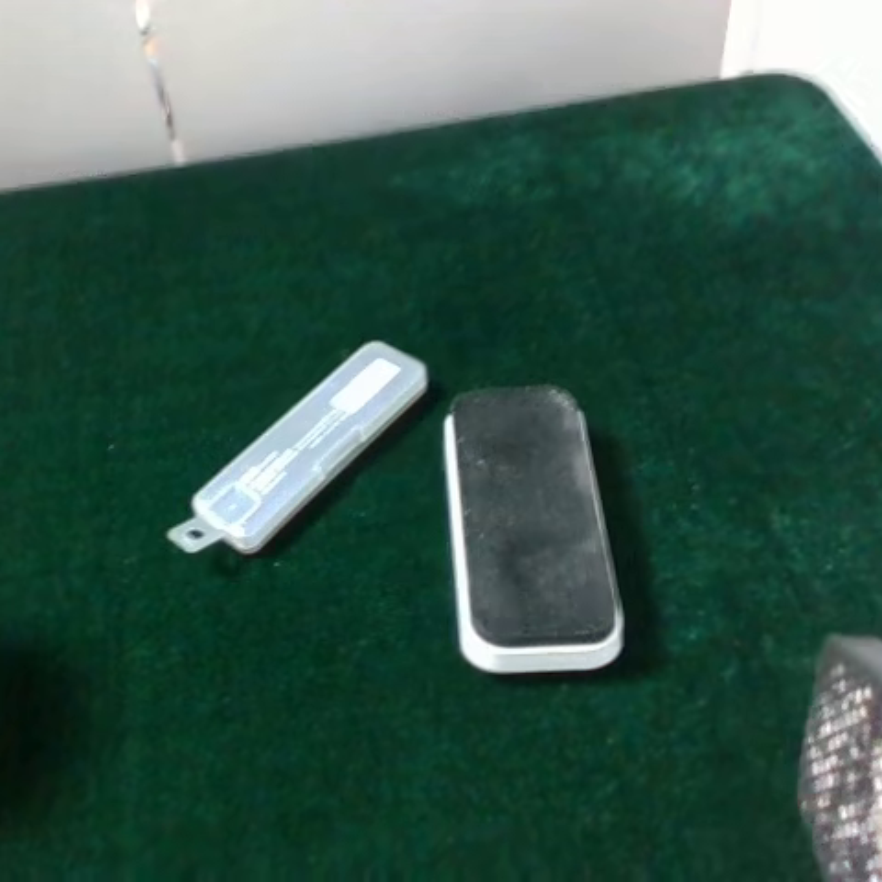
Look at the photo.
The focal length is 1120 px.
the eraser width across (centimeters) ... 6.1
